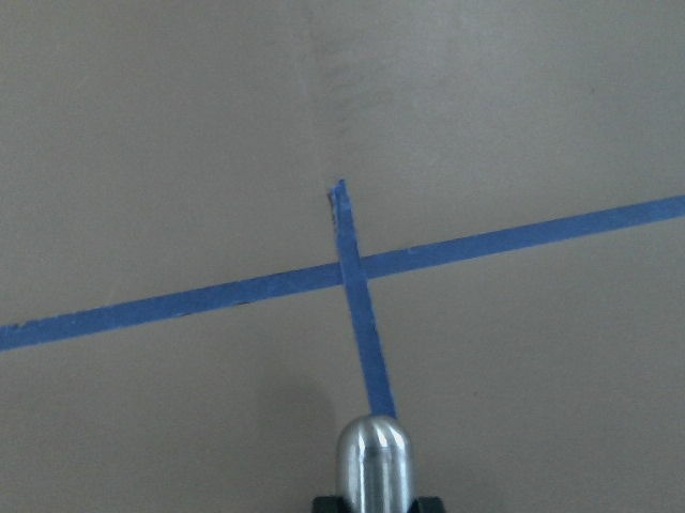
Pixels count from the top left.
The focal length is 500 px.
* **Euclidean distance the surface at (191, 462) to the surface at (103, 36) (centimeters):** 19.5
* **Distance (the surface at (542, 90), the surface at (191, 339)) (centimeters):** 19.9
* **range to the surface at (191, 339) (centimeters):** 19.9
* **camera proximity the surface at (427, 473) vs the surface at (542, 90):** surface at (427, 473)
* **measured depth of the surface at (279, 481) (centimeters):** 18.8
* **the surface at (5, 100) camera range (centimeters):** 22.2
